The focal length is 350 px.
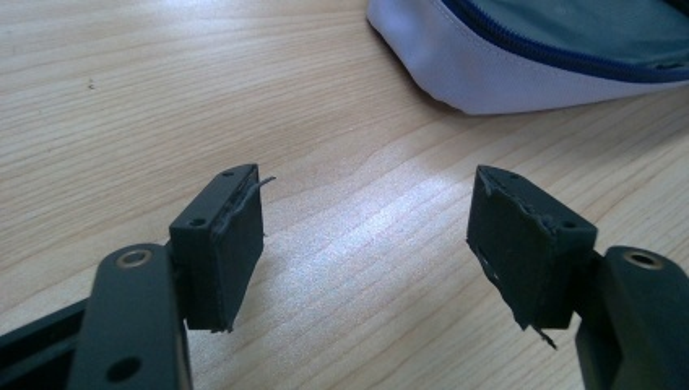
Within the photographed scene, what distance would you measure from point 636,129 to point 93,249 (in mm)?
246

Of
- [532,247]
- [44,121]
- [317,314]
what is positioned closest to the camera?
[532,247]

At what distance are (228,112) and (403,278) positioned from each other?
0.10 metres

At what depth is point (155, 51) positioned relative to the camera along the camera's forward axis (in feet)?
0.53

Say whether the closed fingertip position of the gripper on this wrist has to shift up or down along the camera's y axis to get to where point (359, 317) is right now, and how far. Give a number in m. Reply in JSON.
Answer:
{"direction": "down", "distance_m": 0.033}

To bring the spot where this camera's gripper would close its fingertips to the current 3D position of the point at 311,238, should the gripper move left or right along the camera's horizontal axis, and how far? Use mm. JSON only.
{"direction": "left", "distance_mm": 22}

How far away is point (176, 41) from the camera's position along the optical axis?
16.6cm

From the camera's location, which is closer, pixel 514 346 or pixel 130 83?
pixel 514 346

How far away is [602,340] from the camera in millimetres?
64

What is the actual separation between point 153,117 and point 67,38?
63mm

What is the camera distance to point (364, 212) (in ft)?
0.44

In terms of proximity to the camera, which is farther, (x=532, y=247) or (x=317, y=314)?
(x=317, y=314)

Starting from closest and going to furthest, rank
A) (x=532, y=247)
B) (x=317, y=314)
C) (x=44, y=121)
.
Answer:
(x=532, y=247) < (x=317, y=314) < (x=44, y=121)

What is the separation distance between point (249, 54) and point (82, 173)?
88mm

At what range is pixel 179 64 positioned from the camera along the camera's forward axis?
158 millimetres

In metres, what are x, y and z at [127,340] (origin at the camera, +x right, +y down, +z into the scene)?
(-0.031, 0.021, 0.050)

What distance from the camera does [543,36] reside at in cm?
20.7

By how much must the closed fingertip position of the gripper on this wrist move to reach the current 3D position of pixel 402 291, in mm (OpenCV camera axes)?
(10, 27, 8)

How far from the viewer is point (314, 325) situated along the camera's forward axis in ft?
0.36

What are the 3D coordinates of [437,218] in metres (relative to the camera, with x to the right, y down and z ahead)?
(0.037, 0.009, 0.137)

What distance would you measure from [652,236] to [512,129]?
72 mm

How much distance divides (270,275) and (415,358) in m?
0.05

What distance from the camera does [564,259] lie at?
67mm

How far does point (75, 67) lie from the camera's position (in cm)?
15.0

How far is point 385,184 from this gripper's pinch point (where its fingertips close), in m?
0.03

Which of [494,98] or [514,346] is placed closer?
[514,346]

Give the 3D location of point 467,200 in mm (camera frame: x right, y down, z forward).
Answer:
(50, 3, 142)
